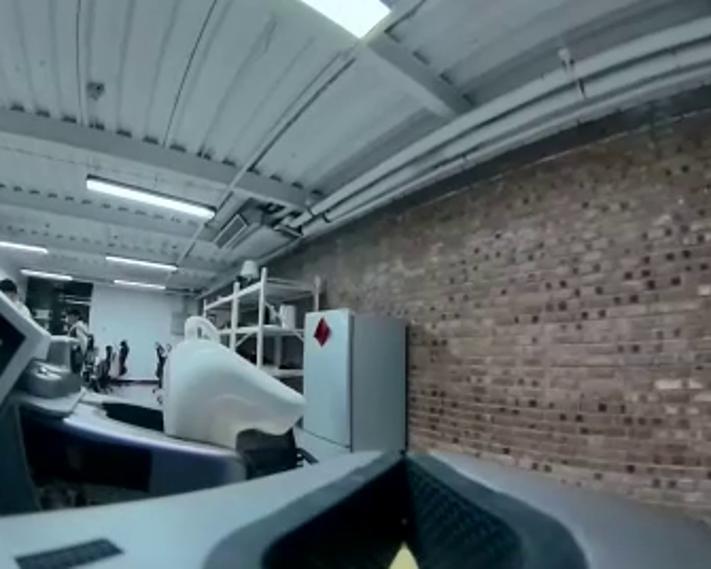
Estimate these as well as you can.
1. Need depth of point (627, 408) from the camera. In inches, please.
42.6 inches
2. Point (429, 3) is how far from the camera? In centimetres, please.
119.6 centimetres
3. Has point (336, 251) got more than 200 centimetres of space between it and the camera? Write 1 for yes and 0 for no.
1
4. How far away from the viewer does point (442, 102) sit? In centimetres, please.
164.8 centimetres
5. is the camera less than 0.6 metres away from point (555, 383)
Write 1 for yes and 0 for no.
0
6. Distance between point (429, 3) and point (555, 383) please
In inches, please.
77.2 inches
